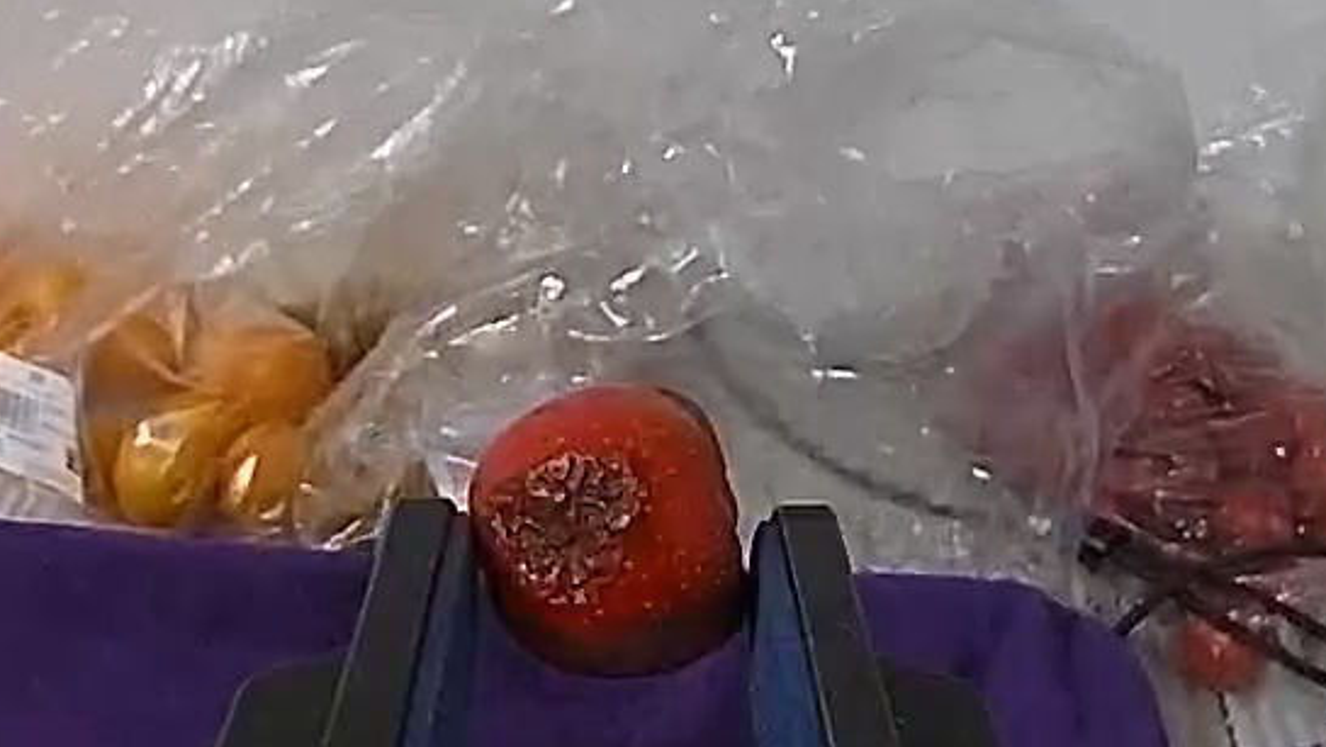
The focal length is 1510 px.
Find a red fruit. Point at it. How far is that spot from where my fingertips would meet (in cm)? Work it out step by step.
Where the fingertips would meet: pixel (621, 577), depth ≈ 12.9 cm
Red fruit: pixel (604, 492), depth ≈ 11.5 cm
Ahead = object depth - fingertip depth = 11.5 - 12.9 = -1.4 cm
Right of the fingertips ≈ -0.1 cm
Down from the fingertips ≈ -1.1 cm
Distance = √(ahead² + right² + down²) = √((-1.4)² + (-0.1)² + (-1.1)²) = 1.8 cm
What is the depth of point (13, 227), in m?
0.45
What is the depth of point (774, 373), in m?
0.36
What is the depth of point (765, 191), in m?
0.35
